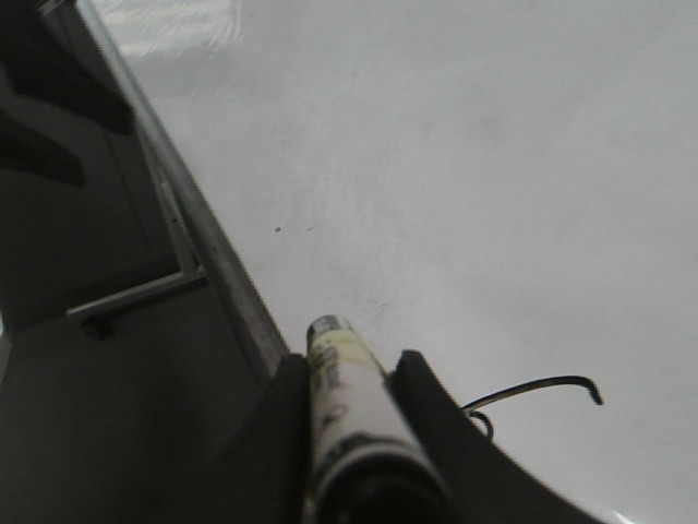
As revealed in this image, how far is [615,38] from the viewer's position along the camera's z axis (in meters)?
0.263

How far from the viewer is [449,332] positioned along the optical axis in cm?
27.4

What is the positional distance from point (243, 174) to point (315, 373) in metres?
0.313

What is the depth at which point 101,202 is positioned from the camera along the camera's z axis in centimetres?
108.8

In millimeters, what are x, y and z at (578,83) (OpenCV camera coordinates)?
(112, -83, 268)

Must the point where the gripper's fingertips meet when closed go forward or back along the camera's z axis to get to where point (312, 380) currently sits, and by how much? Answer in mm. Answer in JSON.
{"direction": "back", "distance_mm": 19}

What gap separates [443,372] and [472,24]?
0.652 ft

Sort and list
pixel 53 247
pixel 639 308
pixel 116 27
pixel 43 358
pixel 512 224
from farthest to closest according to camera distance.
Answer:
pixel 43 358 → pixel 53 247 → pixel 116 27 → pixel 512 224 → pixel 639 308

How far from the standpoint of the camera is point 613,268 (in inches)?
9.37

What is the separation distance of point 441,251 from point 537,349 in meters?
0.071

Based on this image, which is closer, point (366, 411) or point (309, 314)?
point (366, 411)

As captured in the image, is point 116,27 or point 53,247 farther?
point 53,247

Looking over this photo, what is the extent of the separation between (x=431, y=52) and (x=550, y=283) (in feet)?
0.524

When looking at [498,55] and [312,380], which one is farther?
[498,55]

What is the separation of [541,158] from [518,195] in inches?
0.84

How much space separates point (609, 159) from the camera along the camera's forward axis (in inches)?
9.86

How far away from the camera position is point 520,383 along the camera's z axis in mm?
248

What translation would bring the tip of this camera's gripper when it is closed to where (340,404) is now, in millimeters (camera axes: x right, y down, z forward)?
(-3, -5, -23)

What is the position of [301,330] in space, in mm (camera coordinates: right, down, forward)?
(-32, 49, 329)

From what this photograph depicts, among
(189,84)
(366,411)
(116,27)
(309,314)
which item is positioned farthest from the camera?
(116,27)

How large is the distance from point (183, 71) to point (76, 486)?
1043 mm

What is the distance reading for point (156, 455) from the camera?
1.159 metres

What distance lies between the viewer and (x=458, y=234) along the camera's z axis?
28.4 centimetres

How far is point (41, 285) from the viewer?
1232mm

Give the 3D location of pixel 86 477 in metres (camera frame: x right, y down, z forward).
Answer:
(-0.573, 0.487, 1.157)

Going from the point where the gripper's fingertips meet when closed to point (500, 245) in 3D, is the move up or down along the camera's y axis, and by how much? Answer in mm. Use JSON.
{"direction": "up", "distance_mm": 35}

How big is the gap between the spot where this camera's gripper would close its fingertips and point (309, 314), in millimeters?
213
